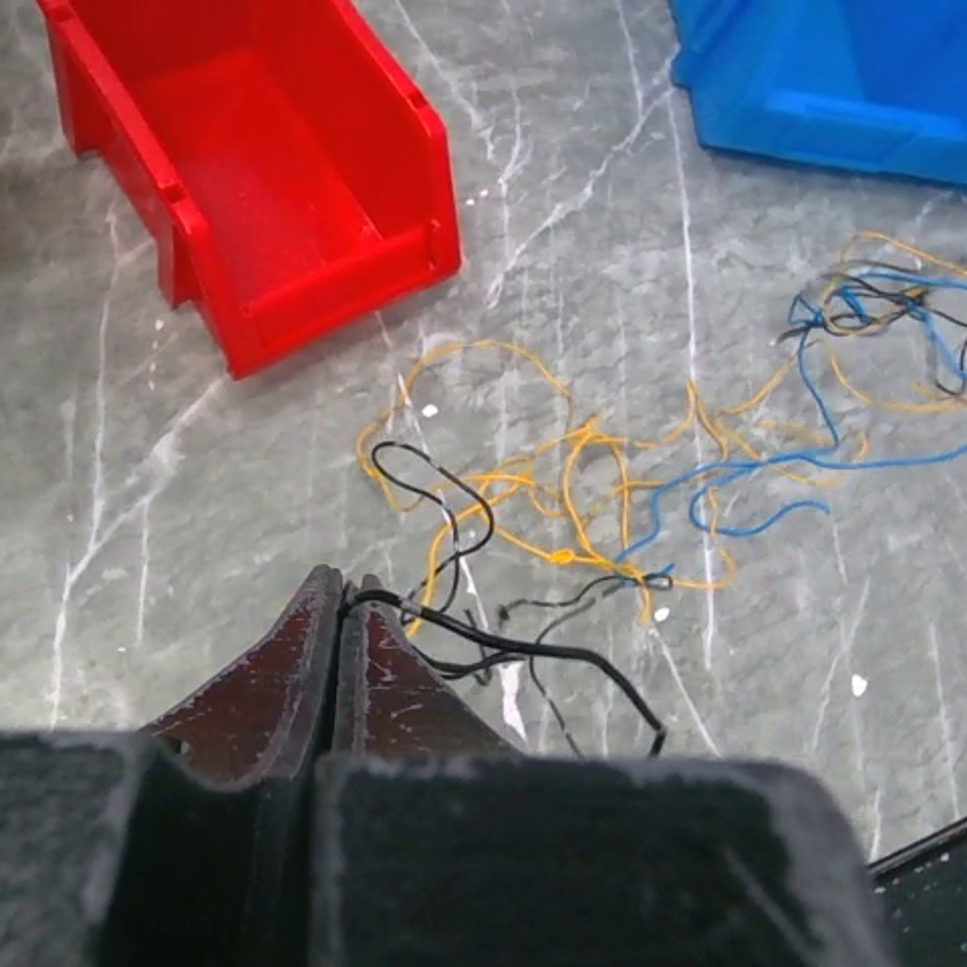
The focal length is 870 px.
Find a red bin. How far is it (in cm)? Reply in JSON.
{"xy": [242, 101], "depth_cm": 43.2}
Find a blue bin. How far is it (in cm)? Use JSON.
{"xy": [867, 75], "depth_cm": 54.2}
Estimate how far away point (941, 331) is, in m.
0.500
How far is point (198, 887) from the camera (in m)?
0.046
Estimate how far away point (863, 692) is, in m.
0.414
